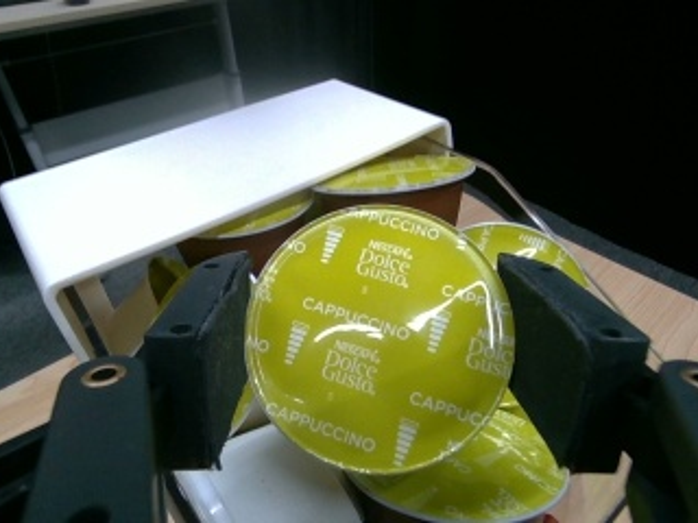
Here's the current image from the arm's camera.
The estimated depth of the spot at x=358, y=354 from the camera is 8.7 centimeters.
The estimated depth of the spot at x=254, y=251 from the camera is 13.7 centimeters.
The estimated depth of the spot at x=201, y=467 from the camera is 7.3 centimeters.
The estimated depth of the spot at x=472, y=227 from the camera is 14.2 centimeters.
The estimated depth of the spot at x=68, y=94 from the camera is 146.2 centimeters.
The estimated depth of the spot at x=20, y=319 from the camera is 124.7 centimeters.
